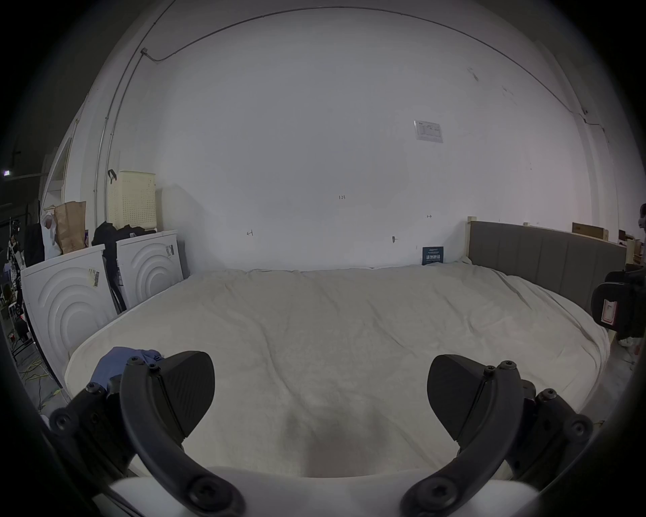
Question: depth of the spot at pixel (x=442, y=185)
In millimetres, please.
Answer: I'd say 1123mm.

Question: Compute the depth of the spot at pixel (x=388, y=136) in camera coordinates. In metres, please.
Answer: The camera is 1.074m from the spot at pixel (x=388, y=136).

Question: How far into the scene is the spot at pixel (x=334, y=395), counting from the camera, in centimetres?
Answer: It's 30.6cm away.

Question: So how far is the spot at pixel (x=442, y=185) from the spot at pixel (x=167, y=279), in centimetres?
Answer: The distance is about 204.0cm.

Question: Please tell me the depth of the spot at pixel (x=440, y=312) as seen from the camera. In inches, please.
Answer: Roughly 22.1in.

